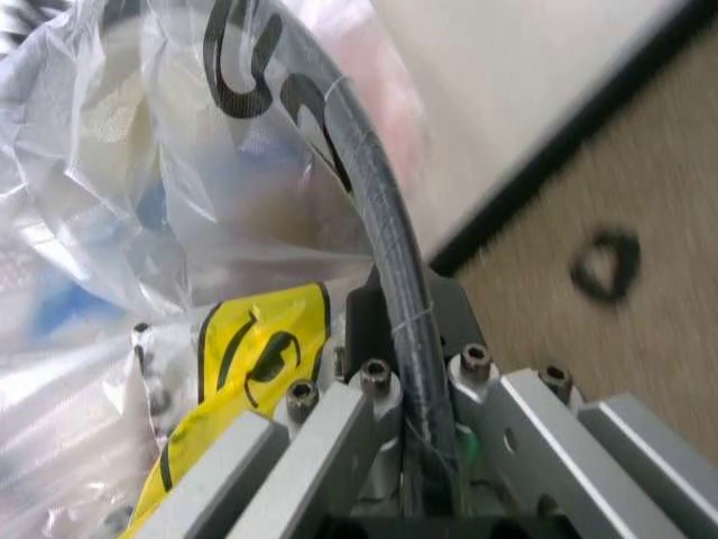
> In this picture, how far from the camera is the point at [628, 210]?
Around 14.6 in.
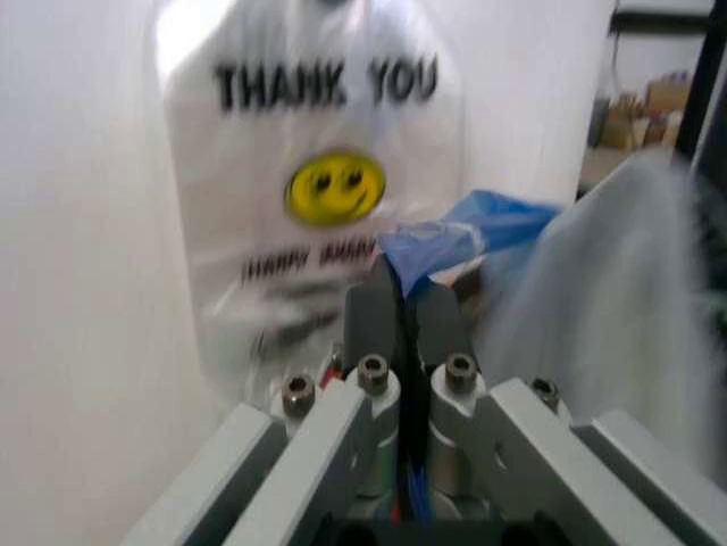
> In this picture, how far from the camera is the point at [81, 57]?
Around 12.2 in.
